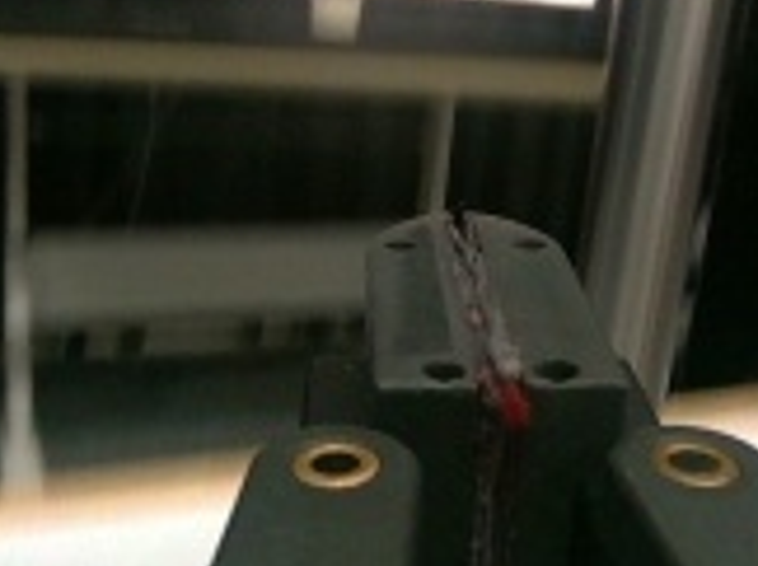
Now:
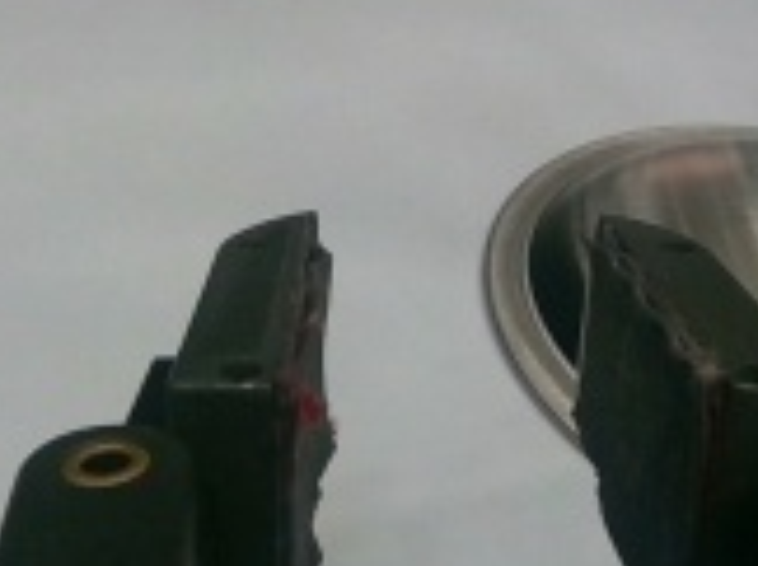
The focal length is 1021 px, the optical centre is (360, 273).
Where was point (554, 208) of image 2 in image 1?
out of view
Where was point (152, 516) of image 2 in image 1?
on the gripper
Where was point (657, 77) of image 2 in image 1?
out of view
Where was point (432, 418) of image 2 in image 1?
out of view
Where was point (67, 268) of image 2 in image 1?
out of view
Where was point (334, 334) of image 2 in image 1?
out of view
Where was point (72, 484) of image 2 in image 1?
on the gripper
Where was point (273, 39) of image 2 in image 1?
out of view
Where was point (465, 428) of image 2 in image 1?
out of view
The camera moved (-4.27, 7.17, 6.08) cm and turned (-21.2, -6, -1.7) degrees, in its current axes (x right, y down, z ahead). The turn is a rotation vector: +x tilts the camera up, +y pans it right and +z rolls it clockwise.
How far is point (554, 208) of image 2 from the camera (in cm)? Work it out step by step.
In image 1: out of view, so can't triangulate
Depth ≈ 23.5 cm
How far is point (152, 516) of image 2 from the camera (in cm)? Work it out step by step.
In image 1: it moves with the camera, so can't triangulate
Depth ≈ 6.5 cm
